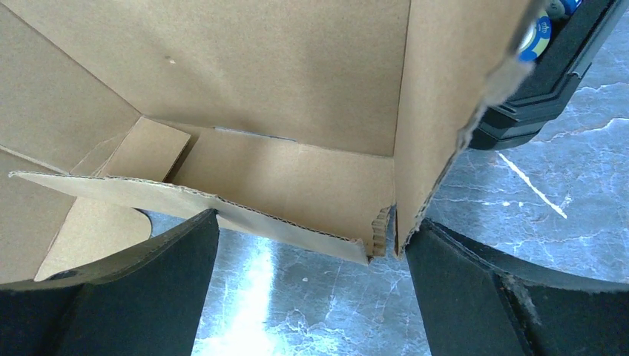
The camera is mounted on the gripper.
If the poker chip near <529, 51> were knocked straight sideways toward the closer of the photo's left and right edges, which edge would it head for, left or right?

right

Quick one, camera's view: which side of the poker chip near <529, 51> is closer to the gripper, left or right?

left

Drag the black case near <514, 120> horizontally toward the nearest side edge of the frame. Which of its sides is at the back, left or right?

left

